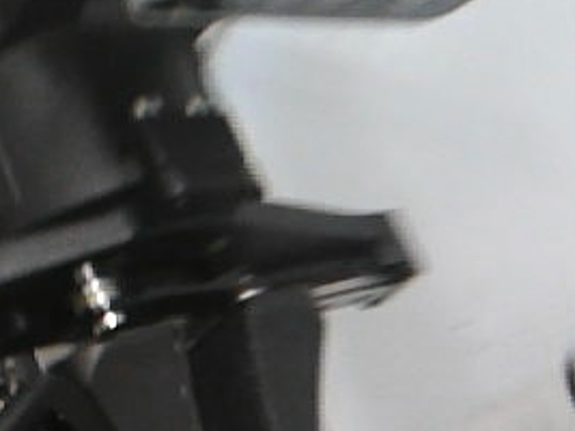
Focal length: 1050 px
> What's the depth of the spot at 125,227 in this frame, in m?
0.190 m
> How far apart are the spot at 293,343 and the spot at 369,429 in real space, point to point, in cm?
31.6 cm
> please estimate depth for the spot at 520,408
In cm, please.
14.2 cm
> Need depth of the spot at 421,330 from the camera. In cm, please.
48.6 cm
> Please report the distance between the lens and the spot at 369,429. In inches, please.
20.1 in
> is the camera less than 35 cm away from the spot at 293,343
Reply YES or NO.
YES
